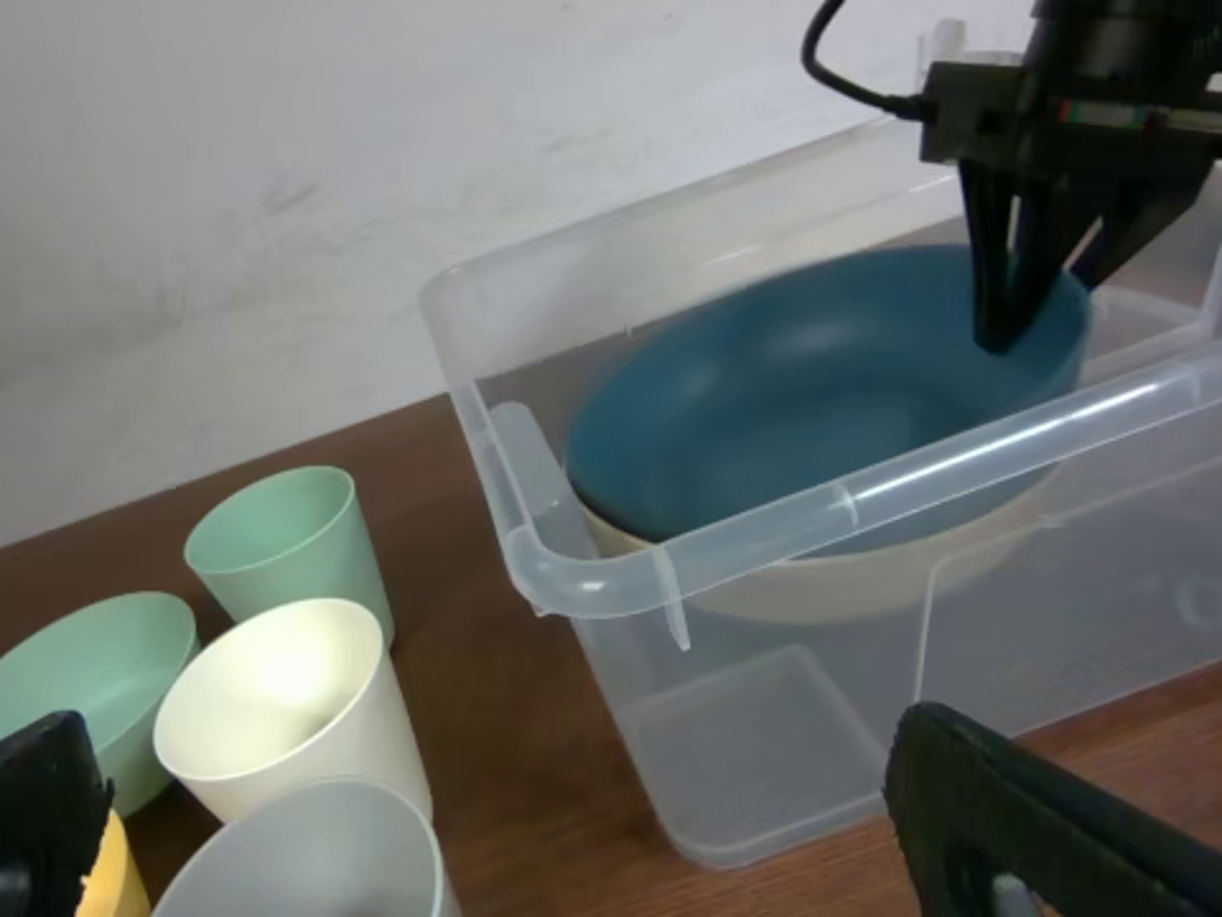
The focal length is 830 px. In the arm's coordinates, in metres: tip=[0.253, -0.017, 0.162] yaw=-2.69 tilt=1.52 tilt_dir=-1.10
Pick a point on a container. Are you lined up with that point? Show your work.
Container: pixel (1131, 576)
Where the gripper would land, going straight down: below the image
Error right in the image ≈ 0.152 m
Error up in the image ≈ 0.121 m
Image right, in the arm's axes = (cos(yaw), sin(yaw)) = (cos(-2.69), sin(-2.69)) = (-0.900, -0.436)
Image up, in the arm's axes = (-sin(yaw), cos(yaw)) = (0.436, -0.900)
Move = error right × image right + error up × image up = 0.152 × (-0.900, -0.436) + 0.121 × (0.436, -0.900) = (-0.084, -0.175) m
Goal = tip + move = (0.253, -0.017) + (-0.084, -0.175) = (0.169, -0.192) m
Distance to move = √((-0.084)² + (-0.175)²) = 0.194 m
Lined up (within 0.02 m)? 0.194 ≥ 0.02, so no
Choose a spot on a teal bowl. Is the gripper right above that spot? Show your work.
Teal bowl: pixel (98, 666)
Where the gripper would land, going straight down: below the image
Error right in the image ≈ -0.257 m
Error up in the image ≈ 0.244 m
Image right, in the arm's axes = (cos(yaw), sin(yaw)) = (cos(-2.69), sin(-2.69)) = (-0.900, -0.436)
Image up, in the arm's axes = (-sin(yaw), cos(yaw)) = (0.436, -0.900)
Move = error right × image right + error up × image up = -0.257 × (-0.900, -0.436) + 0.244 × (0.436, -0.900) = (0.338, -0.108) m
Goal = tip + move = (0.253, -0.017) + (0.338, -0.108) = (0.591, -0.125) m
Distance to move = √(0.338² + (-0.108)²) = 0.355 m
Lined up (within 0.02 m)? 0.355 ≥ 0.02, so no
